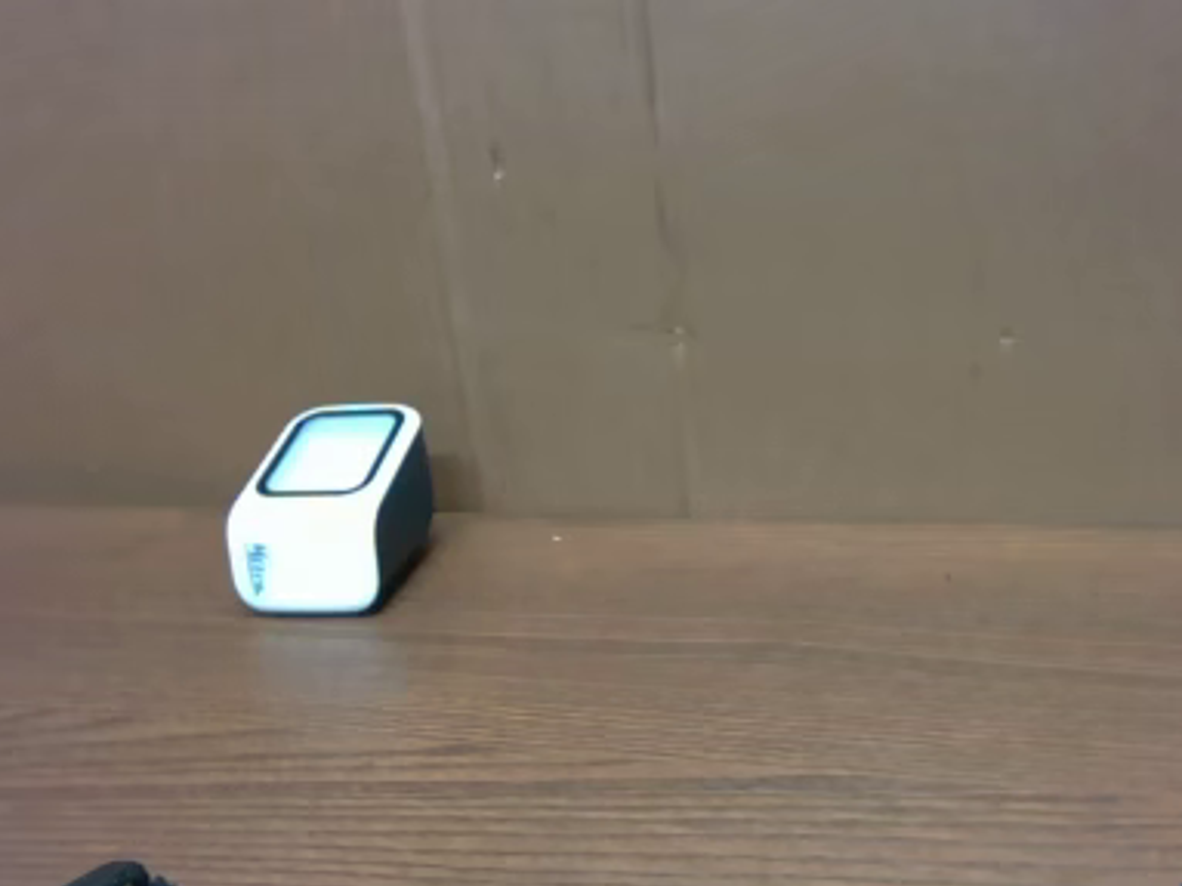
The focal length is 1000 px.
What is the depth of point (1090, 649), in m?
0.477
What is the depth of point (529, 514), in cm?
69.2
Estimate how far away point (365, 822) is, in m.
0.401
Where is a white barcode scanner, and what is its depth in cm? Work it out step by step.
Position in the image: (337, 504)
Edges: (233, 509), (430, 509)
Apparent size = 430 − 233 = 197 px
Physical size ≈ 11.1 cm
Depth = focal length × physical size ÷ apparent size = 1000 × 11.1 ÷ 197 = 56.3 cm
